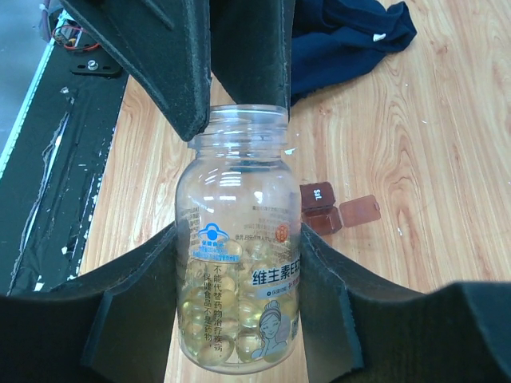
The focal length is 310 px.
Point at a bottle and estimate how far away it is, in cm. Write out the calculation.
Pixel: (238, 199)
Opposite edges: (177, 239), (299, 239)
Apparent span = 299 - 177 = 122 px
Actual span ≈ 4.5 cm
Depth = focal length × actual span / apparent span = 310 × 4.5 / 122 = 11.4 cm
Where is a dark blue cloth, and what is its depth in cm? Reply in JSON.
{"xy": [334, 51], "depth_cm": 39.8}
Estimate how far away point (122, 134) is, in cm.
39.4
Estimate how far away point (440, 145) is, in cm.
40.2
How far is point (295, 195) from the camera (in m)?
0.114
